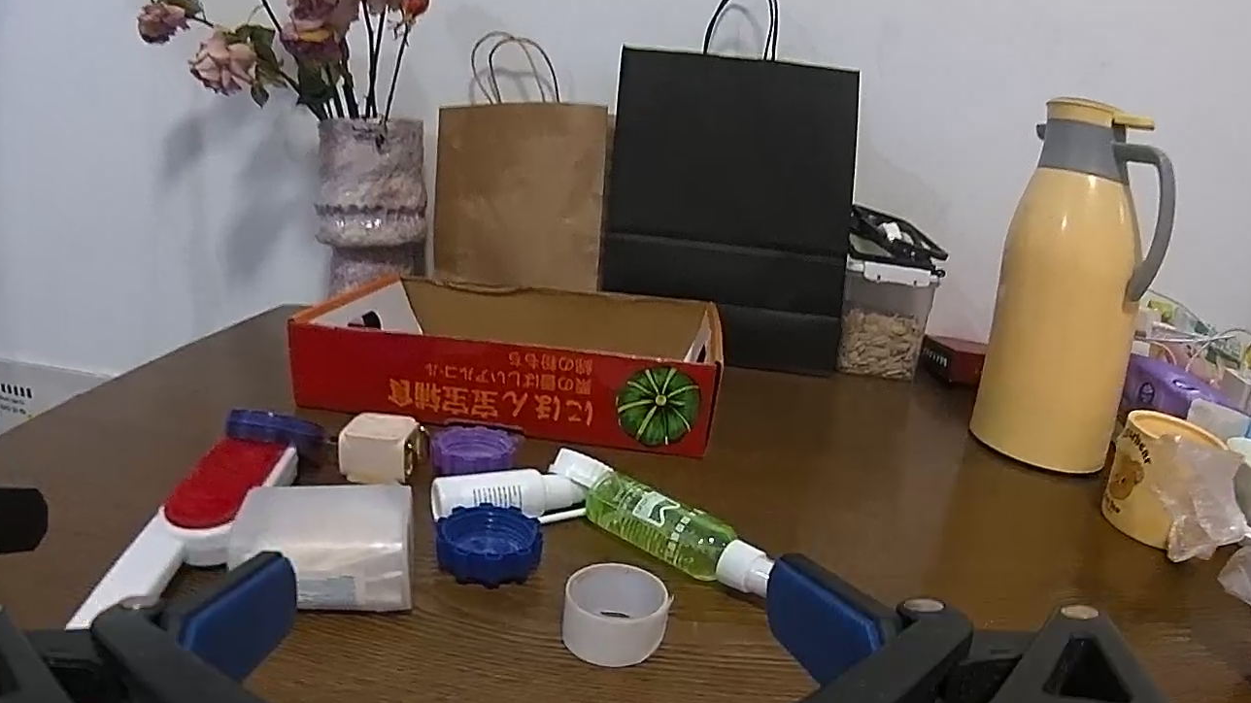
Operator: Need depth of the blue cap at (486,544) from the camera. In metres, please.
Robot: 0.346 m.
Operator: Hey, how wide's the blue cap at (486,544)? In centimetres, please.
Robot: 5.1 cm.
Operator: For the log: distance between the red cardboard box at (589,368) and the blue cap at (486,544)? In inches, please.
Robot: 7.4 in.
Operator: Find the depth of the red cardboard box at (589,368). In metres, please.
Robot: 0.499 m.
